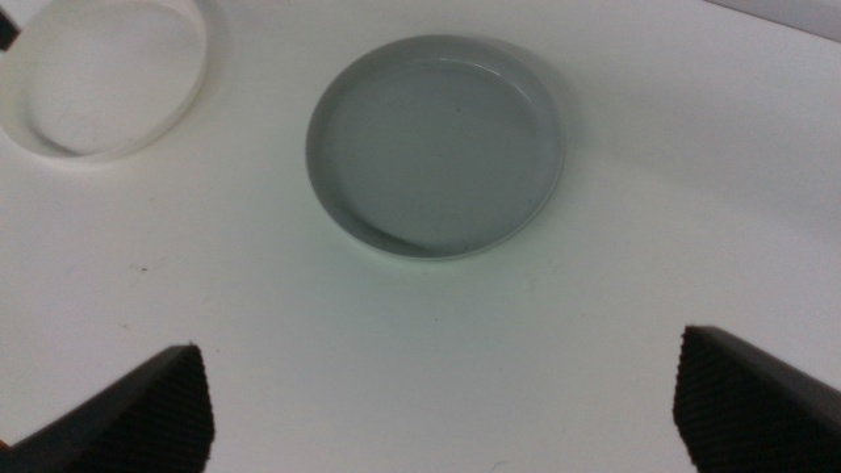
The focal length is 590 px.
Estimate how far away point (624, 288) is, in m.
0.398
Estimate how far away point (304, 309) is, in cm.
41.1
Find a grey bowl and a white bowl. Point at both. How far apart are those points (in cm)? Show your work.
Grey bowl: at (434, 142), depth: about 44.8 cm
White bowl: at (97, 72), depth: about 50.4 cm
Offset across the image: about 29.0 cm
Depth offset = 50.4 - 44.8 = 5.6 cm
Straight-line distance = sqrt(offset across the image^2 + depth offset^2) = sqrt(29.0^2 + 5.6^2) = 29.5 cm
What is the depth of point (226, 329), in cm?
41.0
